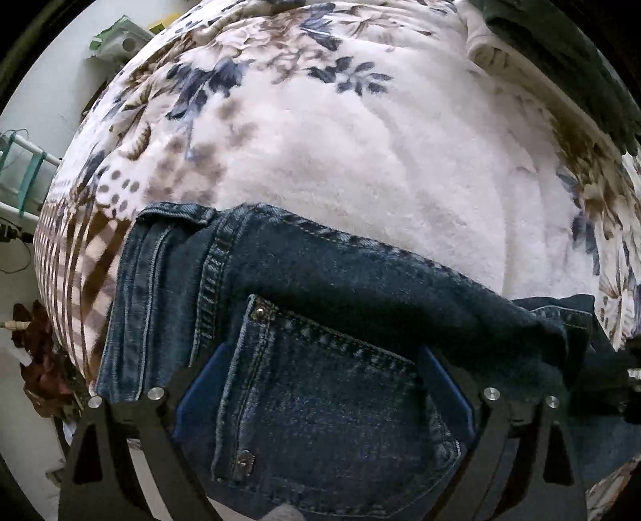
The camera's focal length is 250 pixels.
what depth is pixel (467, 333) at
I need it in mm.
About 99 millimeters

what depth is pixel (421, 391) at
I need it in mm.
About 103 millimeters

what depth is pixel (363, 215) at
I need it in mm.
About 135 millimeters

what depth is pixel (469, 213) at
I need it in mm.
About 131 millimeters

